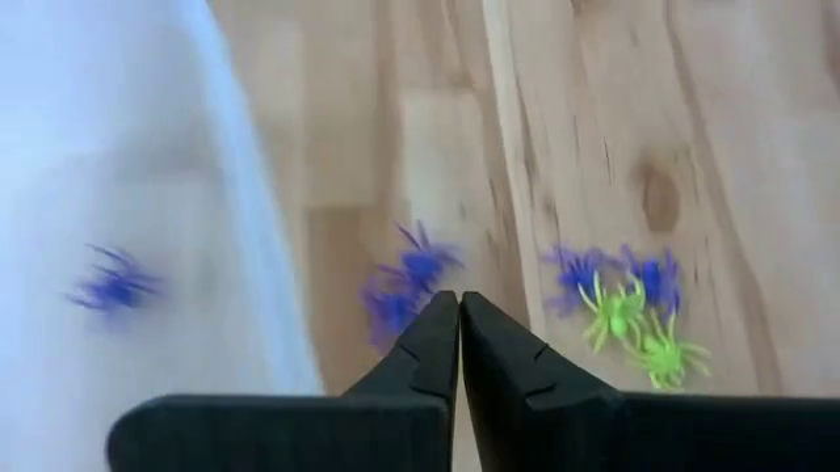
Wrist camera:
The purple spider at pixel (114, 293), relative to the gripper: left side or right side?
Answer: left
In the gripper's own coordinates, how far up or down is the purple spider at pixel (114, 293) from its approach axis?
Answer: down by 0.021 m
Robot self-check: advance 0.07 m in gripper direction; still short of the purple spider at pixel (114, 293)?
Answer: no
